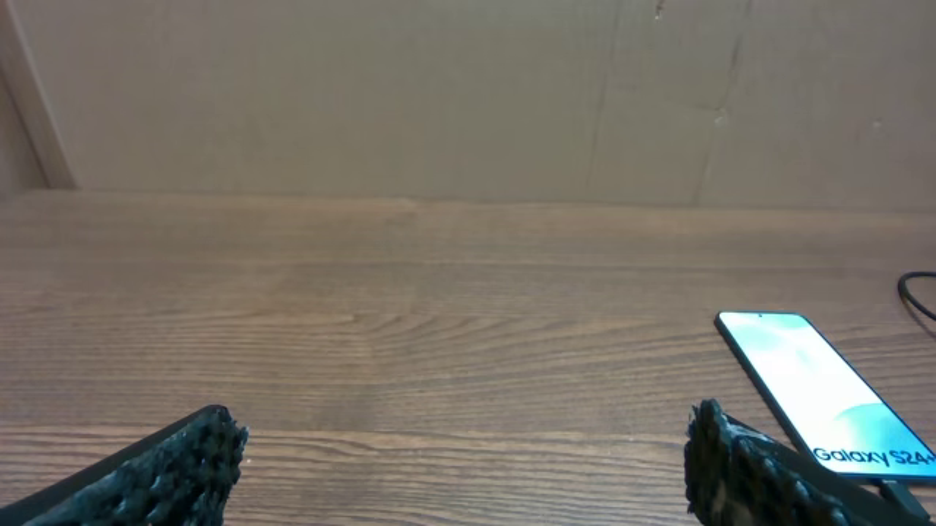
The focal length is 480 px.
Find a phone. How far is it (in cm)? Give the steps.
Location: (819, 387)
Edges: (735, 311), (893, 479)
Span in the image = sqrt((893 - 735)^2 + (479 - 311)^2) = 231 px
Real span ≈ 15.6 cm
Distance = focal length * real span / span in the image = 480 * 15.6 / 231 = 32.4 cm
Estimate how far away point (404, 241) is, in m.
0.522
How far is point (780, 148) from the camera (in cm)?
59.3
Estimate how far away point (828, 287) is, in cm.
46.2
